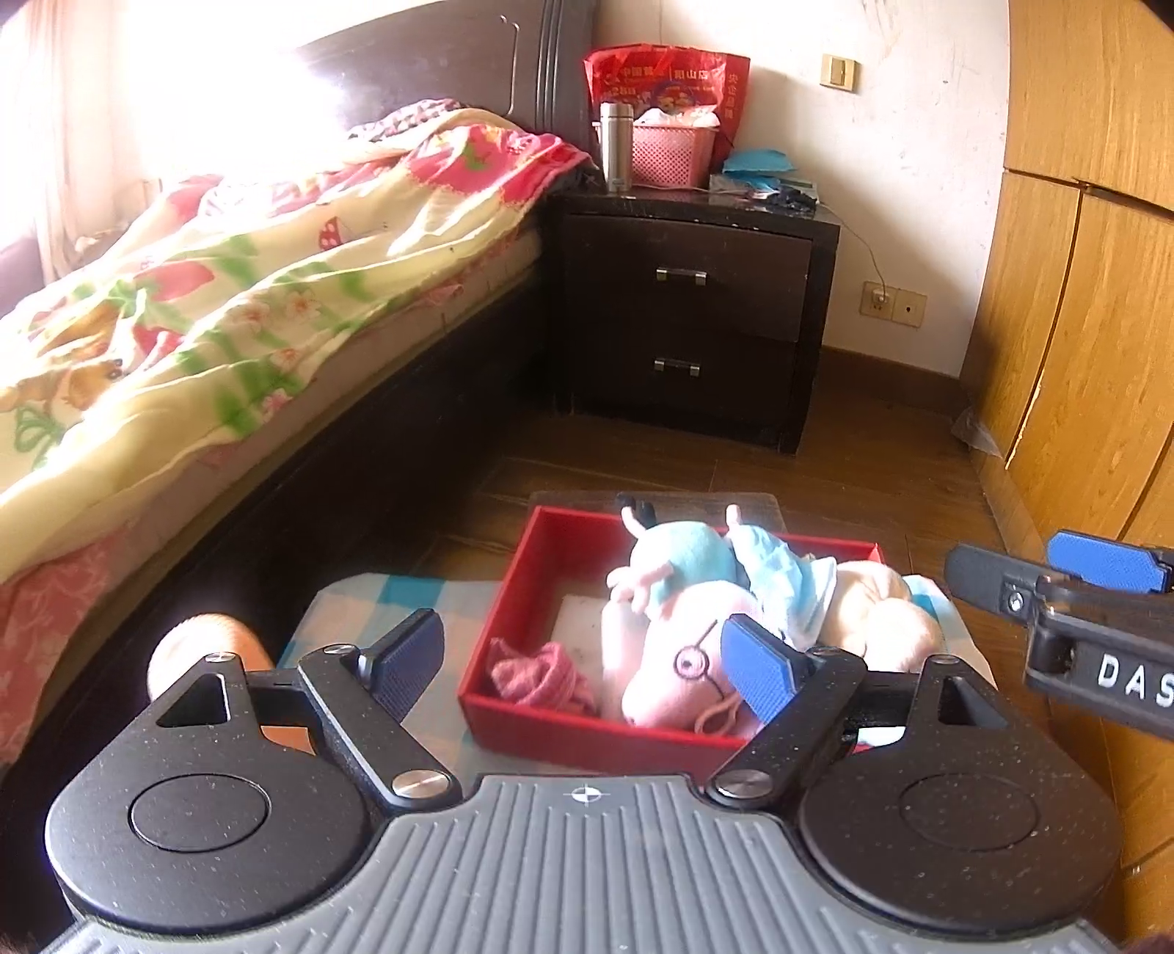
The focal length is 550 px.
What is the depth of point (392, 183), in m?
0.81
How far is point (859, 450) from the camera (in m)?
1.10
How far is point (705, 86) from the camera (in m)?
0.95
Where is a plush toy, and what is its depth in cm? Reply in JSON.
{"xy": [679, 687], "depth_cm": 29.8}
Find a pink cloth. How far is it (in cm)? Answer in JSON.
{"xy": [544, 680], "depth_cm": 31.1}
